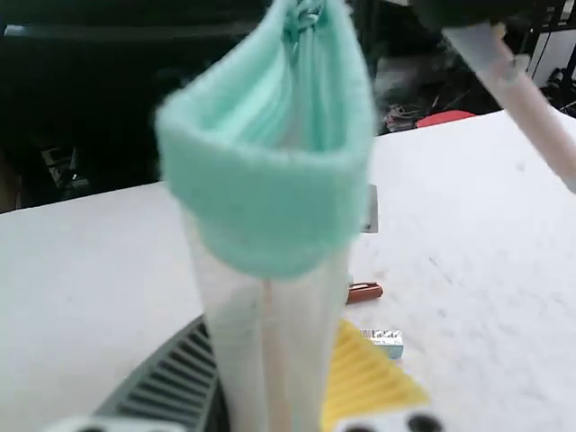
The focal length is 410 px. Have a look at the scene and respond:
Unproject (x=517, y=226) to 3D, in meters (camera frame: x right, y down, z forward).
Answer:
(0.251, 0.012, 0.448)

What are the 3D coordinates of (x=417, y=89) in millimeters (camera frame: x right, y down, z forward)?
(765, -753, 2433)

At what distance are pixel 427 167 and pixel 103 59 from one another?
43.4cm

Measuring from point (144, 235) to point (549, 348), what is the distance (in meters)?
0.40

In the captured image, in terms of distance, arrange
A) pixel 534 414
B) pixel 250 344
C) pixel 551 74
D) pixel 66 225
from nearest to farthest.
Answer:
pixel 250 344
pixel 534 414
pixel 66 225
pixel 551 74

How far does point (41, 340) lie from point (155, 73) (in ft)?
1.09

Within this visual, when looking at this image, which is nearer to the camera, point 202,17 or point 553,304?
point 553,304

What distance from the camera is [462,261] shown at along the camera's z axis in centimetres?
40.7

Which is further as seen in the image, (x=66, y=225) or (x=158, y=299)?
(x=66, y=225)

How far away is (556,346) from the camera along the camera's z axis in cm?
32.3

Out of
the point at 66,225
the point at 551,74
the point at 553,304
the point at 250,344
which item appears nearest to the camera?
the point at 250,344

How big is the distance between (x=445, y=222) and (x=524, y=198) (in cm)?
11.6

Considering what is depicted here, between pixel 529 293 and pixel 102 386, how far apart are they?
369 millimetres

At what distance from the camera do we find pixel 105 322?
356mm

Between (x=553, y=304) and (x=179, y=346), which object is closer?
(x=179, y=346)

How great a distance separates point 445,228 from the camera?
17.70 inches

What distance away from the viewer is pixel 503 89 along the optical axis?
0.463ft

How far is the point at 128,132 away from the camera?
60.6 centimetres

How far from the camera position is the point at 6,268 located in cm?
41.3

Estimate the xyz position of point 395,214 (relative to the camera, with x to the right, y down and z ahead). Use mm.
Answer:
(124, -1, 473)

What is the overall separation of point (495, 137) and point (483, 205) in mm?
196

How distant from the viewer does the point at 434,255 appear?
415 millimetres

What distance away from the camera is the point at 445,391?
0.30m
